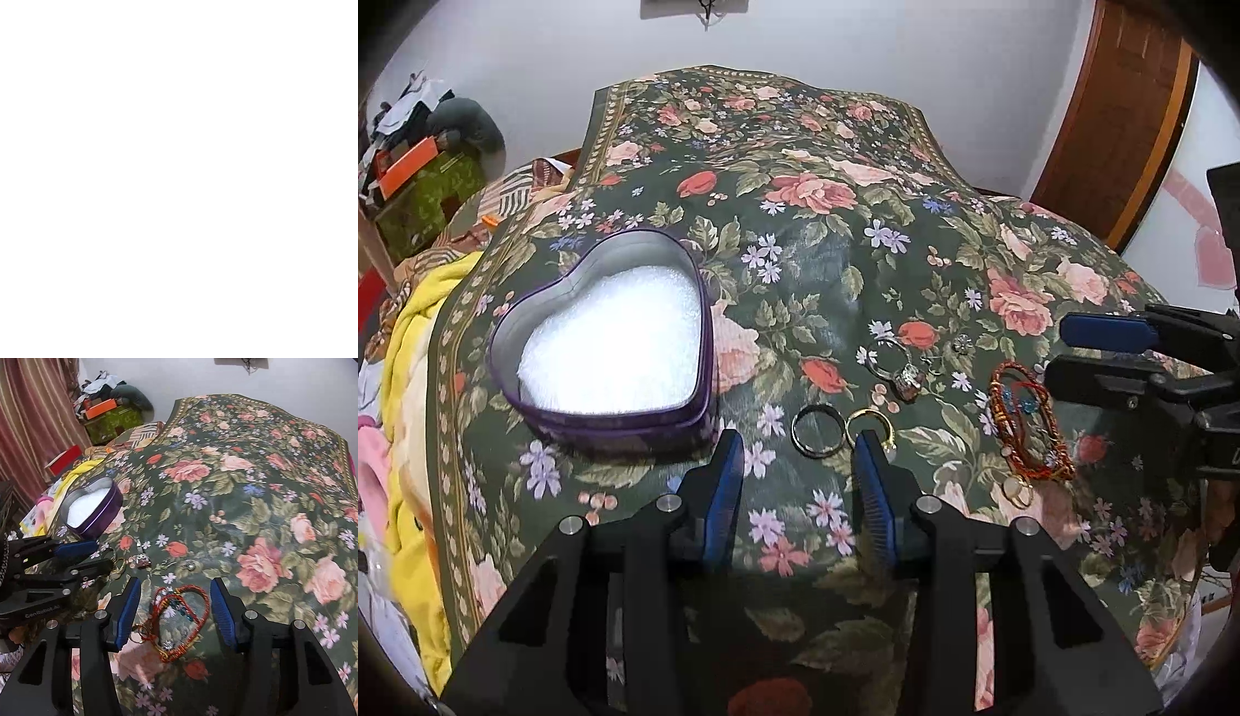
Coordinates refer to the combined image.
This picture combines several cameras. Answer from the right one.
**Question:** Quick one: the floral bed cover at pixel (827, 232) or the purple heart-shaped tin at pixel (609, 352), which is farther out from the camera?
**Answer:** floral bed cover

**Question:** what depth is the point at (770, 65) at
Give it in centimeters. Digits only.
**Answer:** 99.6

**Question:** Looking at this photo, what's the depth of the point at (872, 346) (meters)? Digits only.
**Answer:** 0.161

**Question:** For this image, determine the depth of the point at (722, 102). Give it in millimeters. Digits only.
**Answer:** 507

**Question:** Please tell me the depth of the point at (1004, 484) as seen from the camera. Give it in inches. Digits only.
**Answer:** 4.7

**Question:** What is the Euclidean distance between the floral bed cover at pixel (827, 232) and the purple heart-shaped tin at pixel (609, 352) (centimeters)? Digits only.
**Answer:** 12.9

